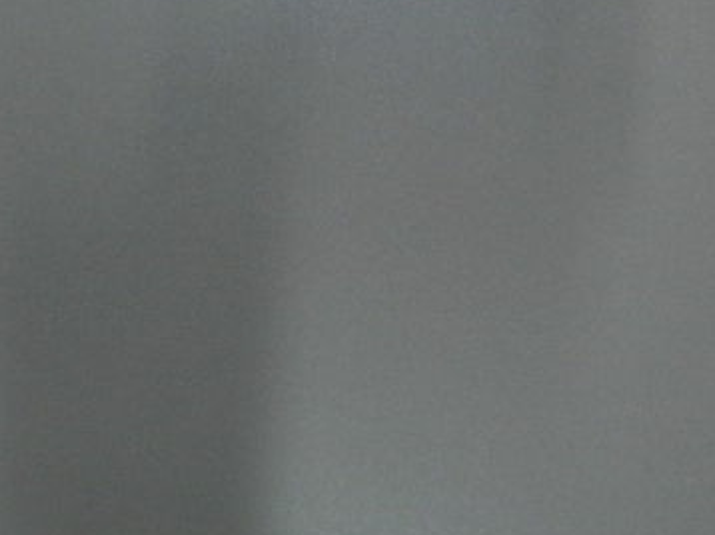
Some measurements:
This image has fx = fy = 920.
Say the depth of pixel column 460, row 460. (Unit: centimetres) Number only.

32.7

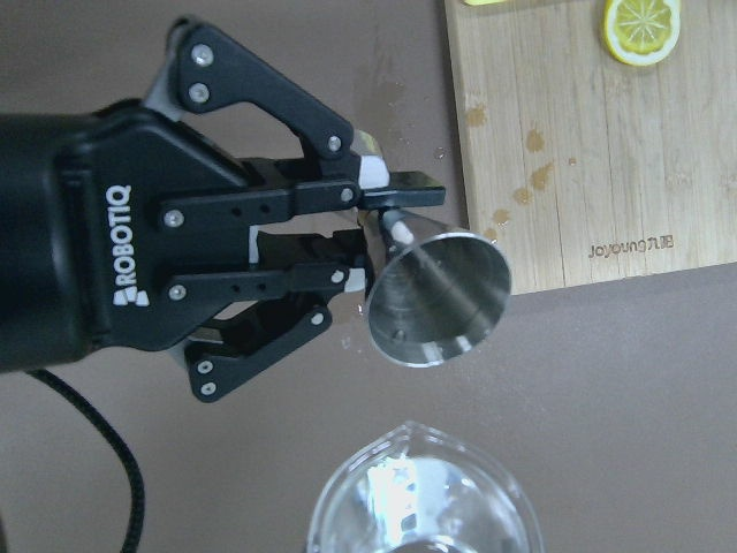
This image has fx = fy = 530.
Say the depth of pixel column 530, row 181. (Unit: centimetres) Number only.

39.0

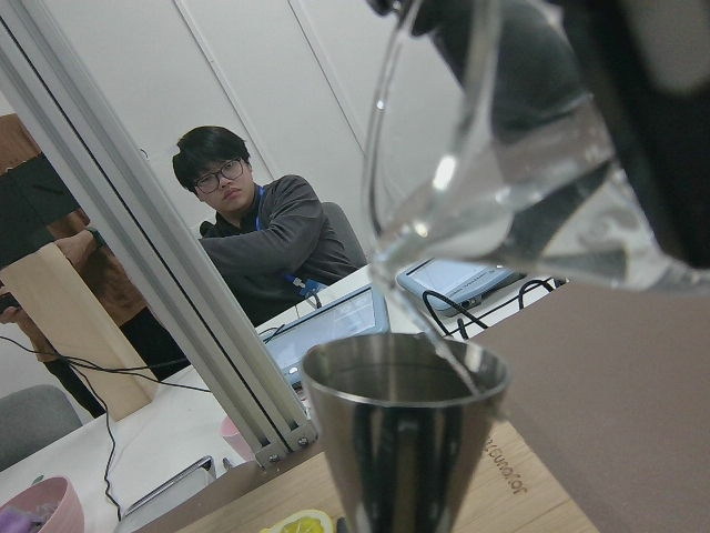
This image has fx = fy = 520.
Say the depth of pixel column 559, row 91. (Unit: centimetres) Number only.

13.8

